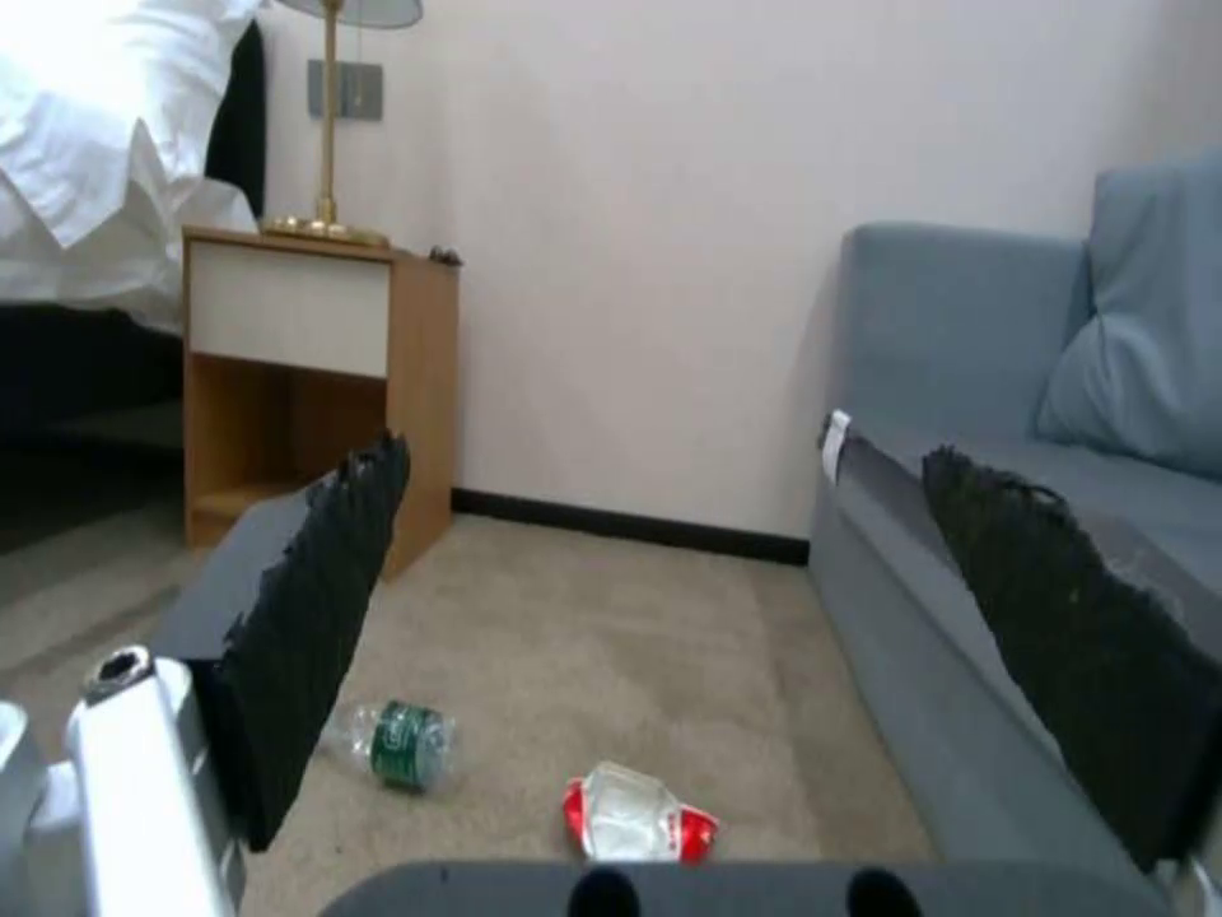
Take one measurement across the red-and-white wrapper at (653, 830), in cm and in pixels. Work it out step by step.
True size ≈ 15.2 cm
Edge pixels: (566, 798), (708, 850)
Apparent size = √((708 - 566)² + (850 - 798)²) = 151 px
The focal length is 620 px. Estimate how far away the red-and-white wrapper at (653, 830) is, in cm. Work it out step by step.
Distance from the camera = focal length · true size / apparent size = 620 · 15.2 / 151 = 62.4 cm
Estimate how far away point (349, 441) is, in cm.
142.9
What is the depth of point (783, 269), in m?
1.38
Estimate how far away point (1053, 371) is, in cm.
116.1
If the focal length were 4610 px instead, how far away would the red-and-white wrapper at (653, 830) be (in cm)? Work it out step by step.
Distance from the camera = focal length · true size / apparent size = 4610 · 15.2 / 151 = 464.1 cm
